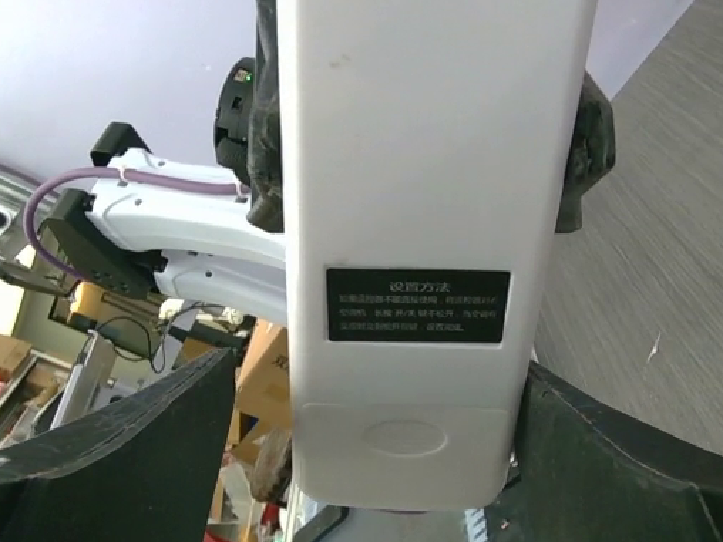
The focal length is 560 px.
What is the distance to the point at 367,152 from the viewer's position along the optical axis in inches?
3.95

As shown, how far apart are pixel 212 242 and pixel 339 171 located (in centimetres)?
29.3

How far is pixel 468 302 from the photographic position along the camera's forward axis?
11.1 cm

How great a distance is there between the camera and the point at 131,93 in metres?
0.685

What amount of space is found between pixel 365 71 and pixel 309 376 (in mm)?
63

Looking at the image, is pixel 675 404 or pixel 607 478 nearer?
pixel 607 478

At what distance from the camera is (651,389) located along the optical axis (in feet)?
1.239

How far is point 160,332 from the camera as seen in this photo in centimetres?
74.9

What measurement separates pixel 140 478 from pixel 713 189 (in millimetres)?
452

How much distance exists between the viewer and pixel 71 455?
0.076 m

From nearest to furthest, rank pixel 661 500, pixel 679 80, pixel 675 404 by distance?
pixel 661 500
pixel 675 404
pixel 679 80

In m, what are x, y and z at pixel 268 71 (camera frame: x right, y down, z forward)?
(-0.019, -0.041, 0.117)

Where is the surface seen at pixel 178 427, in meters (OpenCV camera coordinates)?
(-0.035, 0.030, 0.105)

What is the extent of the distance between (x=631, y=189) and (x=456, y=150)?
1.537 ft

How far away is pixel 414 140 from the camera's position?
0.324 ft

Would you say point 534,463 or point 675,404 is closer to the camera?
point 534,463

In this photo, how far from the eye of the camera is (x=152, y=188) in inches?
15.10

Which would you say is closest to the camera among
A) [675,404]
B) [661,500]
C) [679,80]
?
[661,500]

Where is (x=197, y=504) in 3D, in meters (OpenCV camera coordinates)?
(-0.035, 0.049, 0.116)

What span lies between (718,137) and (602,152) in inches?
16.33

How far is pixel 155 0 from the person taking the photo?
0.627 m
